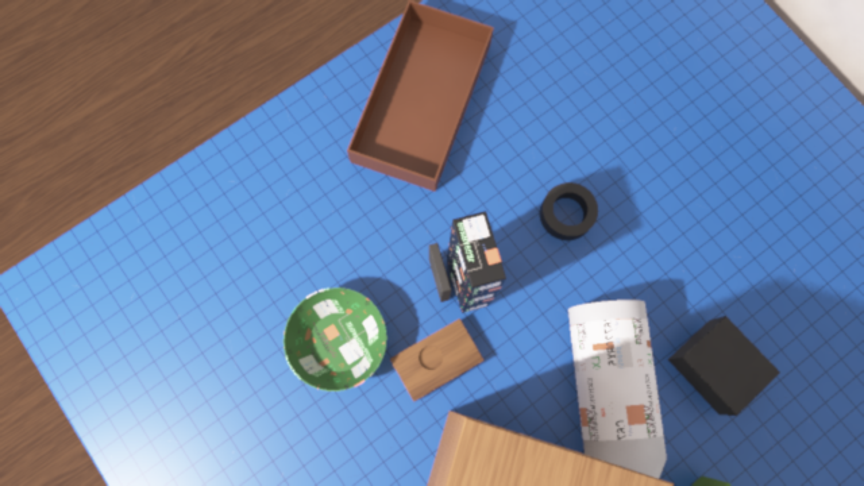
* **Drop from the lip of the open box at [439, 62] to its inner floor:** 30 millimetres
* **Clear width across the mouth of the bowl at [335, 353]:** 86 millimetres
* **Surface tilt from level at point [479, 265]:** 0°
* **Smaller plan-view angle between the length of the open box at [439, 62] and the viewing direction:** 18°
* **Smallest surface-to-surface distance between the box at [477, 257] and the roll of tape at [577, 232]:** 71 millimetres
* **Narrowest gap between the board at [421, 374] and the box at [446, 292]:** 20 millimetres
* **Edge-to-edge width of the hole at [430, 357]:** 21 millimetres
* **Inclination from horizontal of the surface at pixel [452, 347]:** 0°
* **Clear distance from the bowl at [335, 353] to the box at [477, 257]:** 69 millimetres
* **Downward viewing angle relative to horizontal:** 77°
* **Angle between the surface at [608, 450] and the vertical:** 52°
